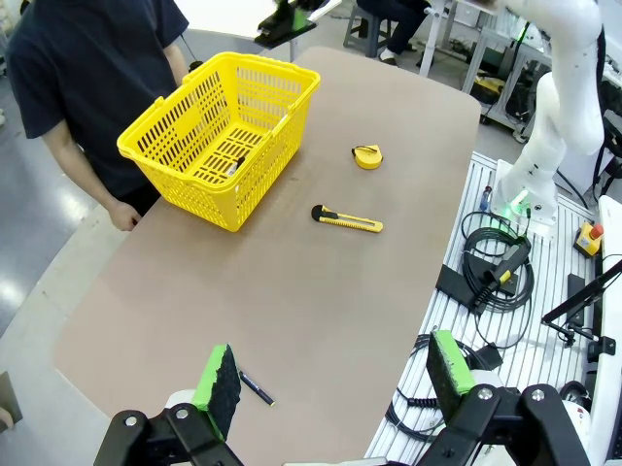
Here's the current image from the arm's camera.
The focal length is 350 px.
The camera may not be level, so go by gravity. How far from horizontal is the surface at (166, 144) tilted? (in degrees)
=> 82
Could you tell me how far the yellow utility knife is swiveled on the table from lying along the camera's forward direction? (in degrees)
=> 75
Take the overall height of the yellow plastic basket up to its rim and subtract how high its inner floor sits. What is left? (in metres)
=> 0.18
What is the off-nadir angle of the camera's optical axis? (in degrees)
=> 32
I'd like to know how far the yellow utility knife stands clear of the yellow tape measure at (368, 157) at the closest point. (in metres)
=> 0.13
